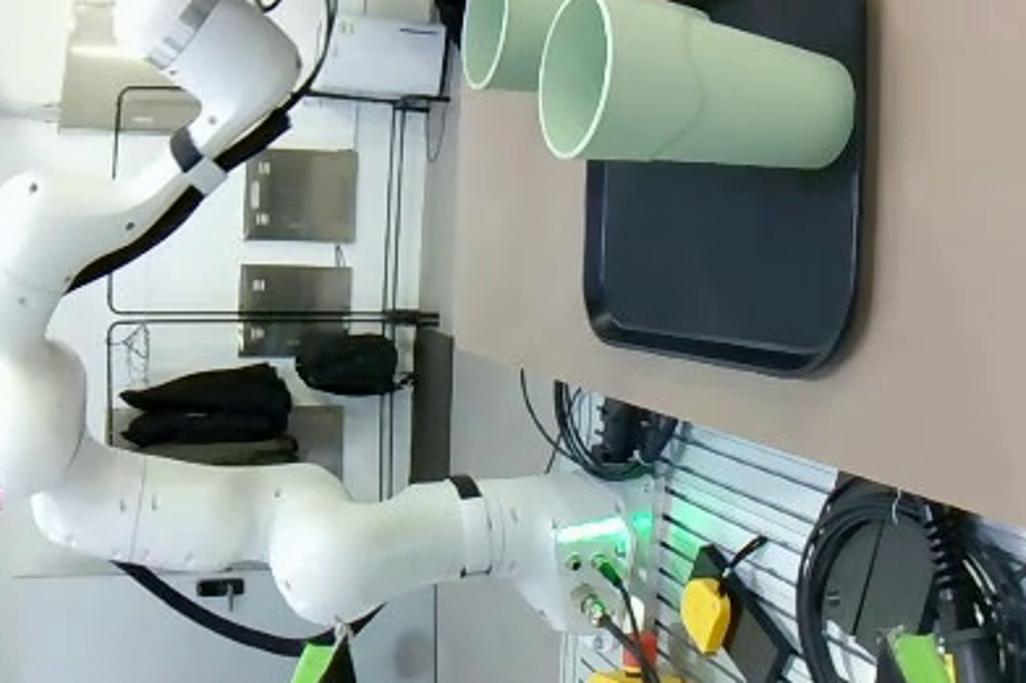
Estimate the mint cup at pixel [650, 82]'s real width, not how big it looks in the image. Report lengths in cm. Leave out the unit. 7.6
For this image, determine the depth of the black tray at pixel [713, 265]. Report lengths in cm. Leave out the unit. 63.2
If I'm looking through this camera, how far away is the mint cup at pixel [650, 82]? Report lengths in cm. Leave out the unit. 42.8
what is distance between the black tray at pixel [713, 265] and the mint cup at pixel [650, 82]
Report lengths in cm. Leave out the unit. 22.0
